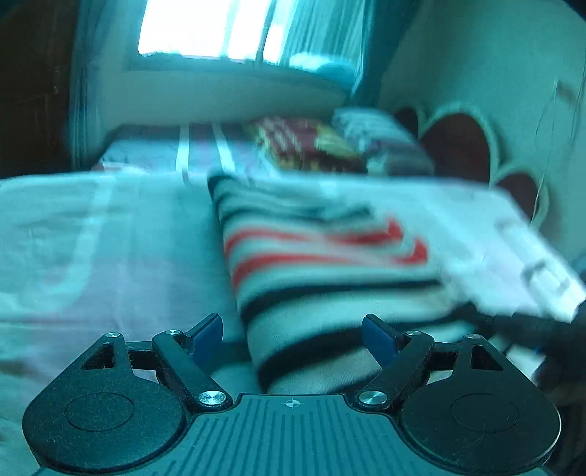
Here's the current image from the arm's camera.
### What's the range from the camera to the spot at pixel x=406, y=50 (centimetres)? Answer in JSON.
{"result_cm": 150.0}

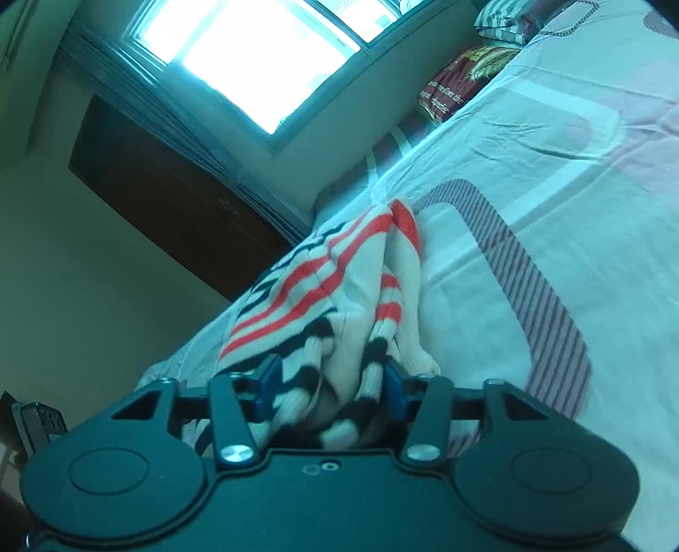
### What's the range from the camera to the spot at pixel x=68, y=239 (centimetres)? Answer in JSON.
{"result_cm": 162.9}

